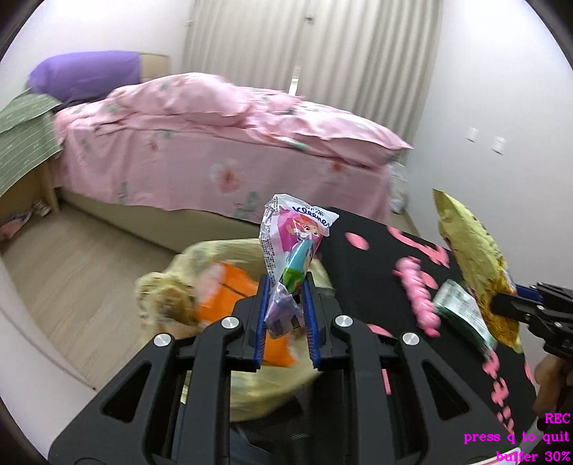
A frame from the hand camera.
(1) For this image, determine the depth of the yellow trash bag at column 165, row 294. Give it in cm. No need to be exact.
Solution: 22 centimetres
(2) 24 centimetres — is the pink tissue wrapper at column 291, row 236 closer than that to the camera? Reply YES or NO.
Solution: YES
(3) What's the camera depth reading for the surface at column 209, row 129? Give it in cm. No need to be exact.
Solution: 58 centimetres
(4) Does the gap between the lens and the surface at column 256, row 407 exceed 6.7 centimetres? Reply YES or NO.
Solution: YES
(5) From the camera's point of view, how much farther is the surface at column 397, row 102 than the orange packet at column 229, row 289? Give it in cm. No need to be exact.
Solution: 157 centimetres
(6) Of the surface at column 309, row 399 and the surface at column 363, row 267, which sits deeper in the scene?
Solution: the surface at column 363, row 267
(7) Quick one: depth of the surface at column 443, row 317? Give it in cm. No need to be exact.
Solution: 26 centimetres
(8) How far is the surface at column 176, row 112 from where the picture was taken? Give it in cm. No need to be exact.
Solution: 55 centimetres
